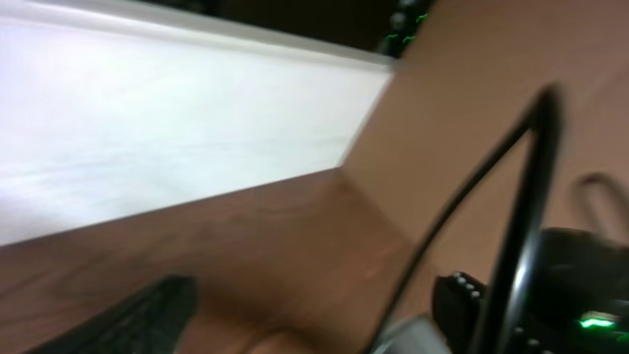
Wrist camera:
The spot at pixel (314, 243) sits 30.9 inches from the camera.
Between the spot at pixel (231, 177) and the white wall @ (177, 108), the one that comes first in depth is the white wall @ (177, 108).
Of the spot at pixel (313, 109) and the spot at pixel (95, 334), the one sitting further away is the spot at pixel (313, 109).
The distance of the spot at pixel (313, 109) from the white wall @ (177, 108) is about 13.4 inches.
The distance of the spot at pixel (314, 243) from the spot at pixel (434, 33) is about 23.9 inches.
